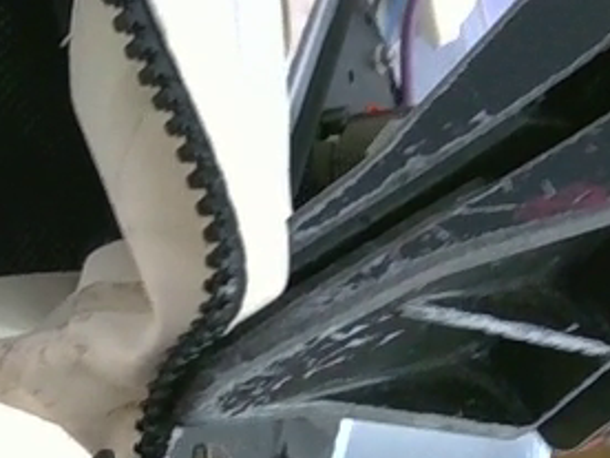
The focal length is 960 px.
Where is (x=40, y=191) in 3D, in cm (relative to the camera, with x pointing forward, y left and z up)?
(23.5, 6.6, 1.0)

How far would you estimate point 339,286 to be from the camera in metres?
0.136

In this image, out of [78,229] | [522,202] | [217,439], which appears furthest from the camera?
[217,439]

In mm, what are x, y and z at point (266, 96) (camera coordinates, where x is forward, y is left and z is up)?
(124, 5, 17)

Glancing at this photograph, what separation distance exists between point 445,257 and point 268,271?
2.5cm

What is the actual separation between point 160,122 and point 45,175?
0.131m

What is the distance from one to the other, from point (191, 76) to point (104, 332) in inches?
1.75

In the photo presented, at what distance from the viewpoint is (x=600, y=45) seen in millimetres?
150

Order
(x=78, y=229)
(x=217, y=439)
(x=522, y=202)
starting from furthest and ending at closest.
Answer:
(x=217, y=439) > (x=78, y=229) > (x=522, y=202)

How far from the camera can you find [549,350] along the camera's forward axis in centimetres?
17.8

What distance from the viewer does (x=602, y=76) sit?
15.3cm

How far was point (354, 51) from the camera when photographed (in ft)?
1.458

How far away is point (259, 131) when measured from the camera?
4.81 inches

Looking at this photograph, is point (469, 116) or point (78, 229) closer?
point (469, 116)

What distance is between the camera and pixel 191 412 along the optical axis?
0.133 m

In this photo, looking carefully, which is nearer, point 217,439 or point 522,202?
point 522,202

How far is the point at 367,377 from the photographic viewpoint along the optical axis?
161mm

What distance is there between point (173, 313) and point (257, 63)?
34 mm

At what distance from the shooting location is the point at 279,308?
5.29 inches

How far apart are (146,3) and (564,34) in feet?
0.235

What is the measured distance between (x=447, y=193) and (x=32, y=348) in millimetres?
68

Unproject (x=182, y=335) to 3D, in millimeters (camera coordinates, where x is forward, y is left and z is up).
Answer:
(128, 17, -14)
